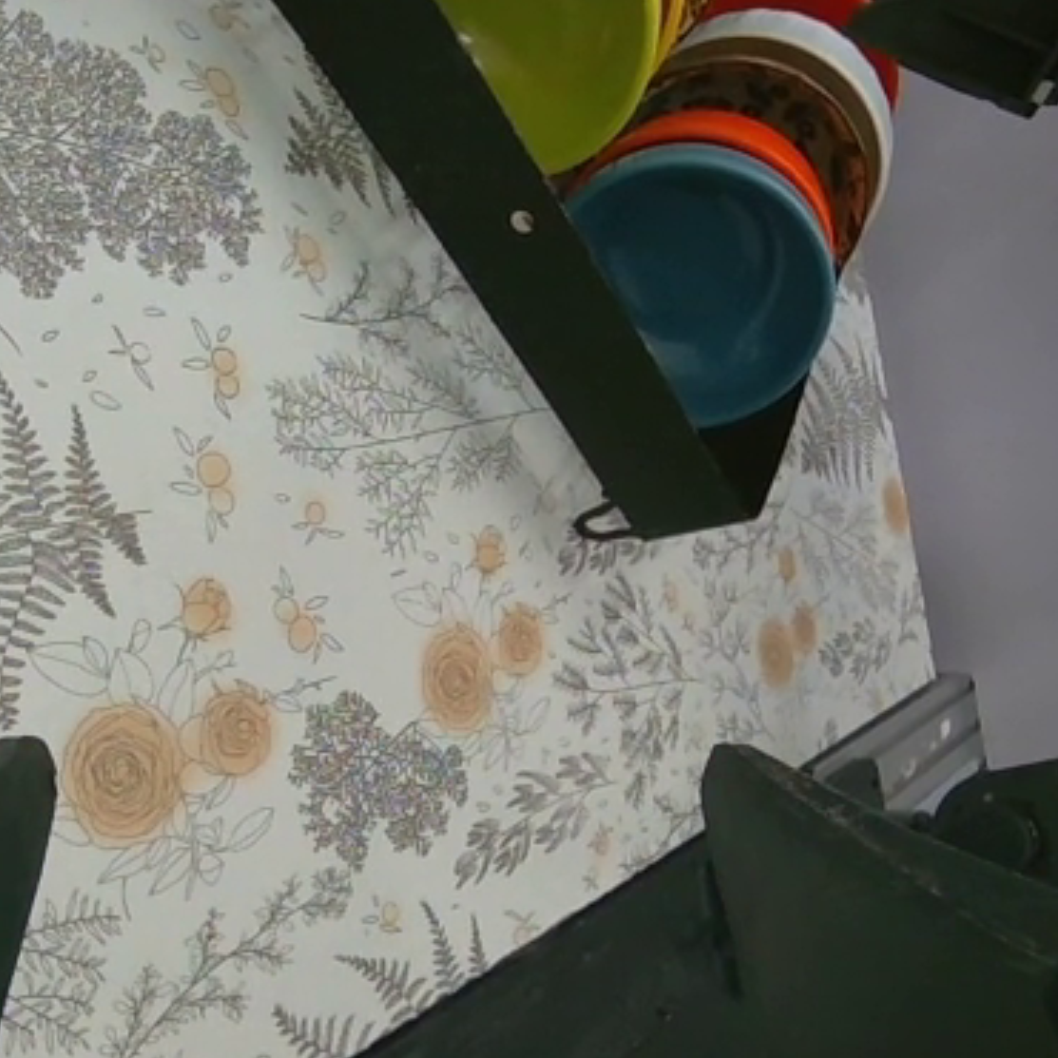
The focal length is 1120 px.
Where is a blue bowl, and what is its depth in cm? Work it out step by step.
Position in the image: (708, 278)
Endpoints: (651, 149), (794, 386)
Apparent span = √((794 - 651)² + (386 - 149)²) = 277 px
Physical span ≈ 10.9 cm
Distance from the camera = focal length × physical span / apparent span = 1120 × 10.9 / 277 = 44.1 cm
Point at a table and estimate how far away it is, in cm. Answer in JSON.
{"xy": [375, 777], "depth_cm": 38.7}
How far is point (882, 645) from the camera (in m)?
0.711
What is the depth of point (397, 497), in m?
0.408
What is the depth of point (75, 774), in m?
0.308
